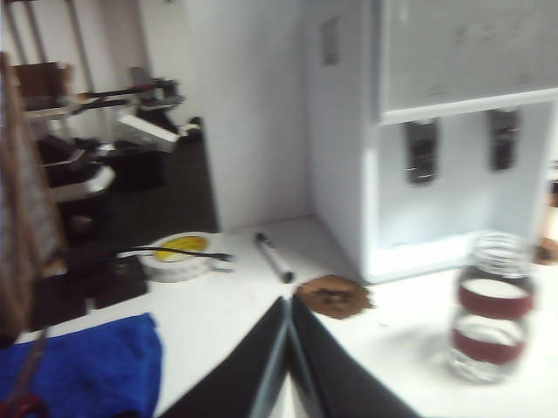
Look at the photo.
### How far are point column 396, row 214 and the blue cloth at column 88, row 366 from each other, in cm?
Approximately 42.0 centimetres.

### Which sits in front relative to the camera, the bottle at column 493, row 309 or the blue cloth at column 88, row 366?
The bottle.

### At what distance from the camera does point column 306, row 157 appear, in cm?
Approximately 75.4 centimetres.

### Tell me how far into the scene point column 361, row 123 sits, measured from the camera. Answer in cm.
Approximately 46.8 centimetres.

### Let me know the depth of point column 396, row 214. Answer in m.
Approximately 0.554 metres.

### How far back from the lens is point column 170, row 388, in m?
Approximately 0.426 metres.

